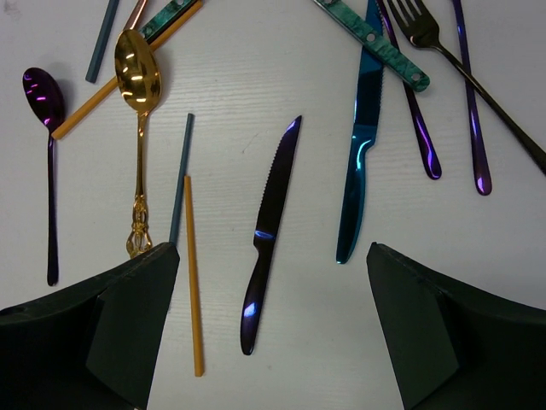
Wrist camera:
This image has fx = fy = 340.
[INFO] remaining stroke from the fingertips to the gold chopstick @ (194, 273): 7.0cm
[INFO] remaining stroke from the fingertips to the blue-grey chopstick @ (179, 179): 13.1cm
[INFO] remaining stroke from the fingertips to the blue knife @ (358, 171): 11.7cm
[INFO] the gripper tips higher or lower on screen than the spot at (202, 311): higher
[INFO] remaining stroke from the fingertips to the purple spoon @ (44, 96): 18.5cm
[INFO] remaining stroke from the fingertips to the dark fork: 15.6cm
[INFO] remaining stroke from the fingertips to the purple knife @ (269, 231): 9.1cm
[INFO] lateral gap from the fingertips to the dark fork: 15.0cm to the right
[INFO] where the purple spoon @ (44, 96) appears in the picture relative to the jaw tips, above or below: above
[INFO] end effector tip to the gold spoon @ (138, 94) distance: 21.1cm
